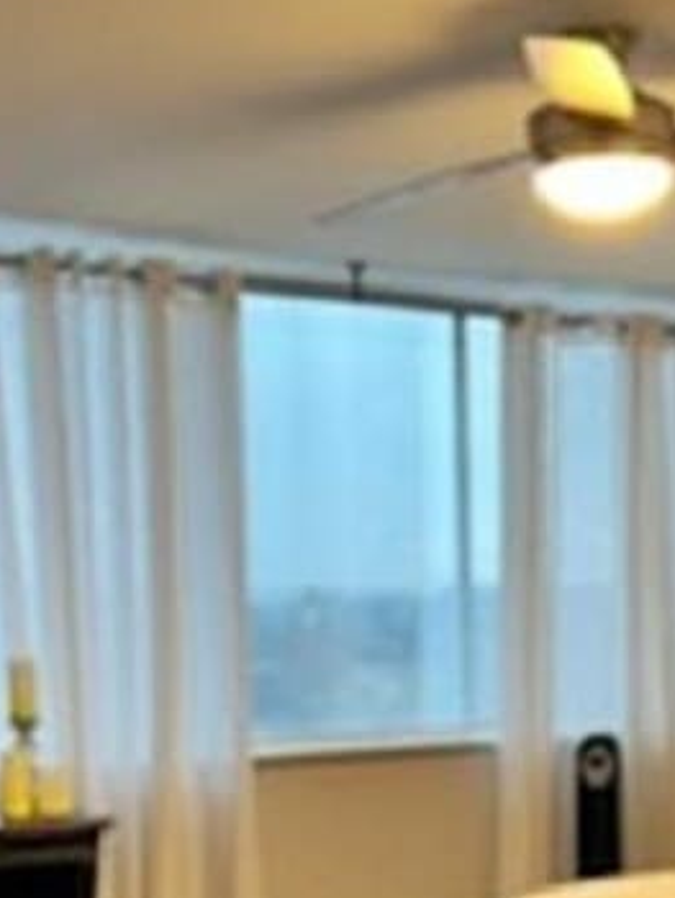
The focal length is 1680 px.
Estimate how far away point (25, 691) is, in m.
4.031
